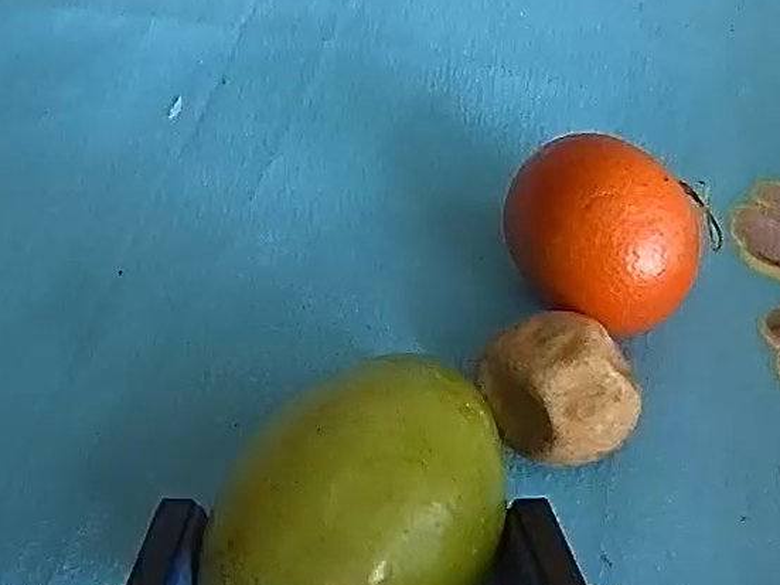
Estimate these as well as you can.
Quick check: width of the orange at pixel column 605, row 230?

I'd say 1.4 inches.

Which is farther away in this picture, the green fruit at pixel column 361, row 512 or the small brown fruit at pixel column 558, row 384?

Looks like the small brown fruit.

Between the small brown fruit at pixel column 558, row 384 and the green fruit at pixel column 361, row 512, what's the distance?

approx 1.6 inches

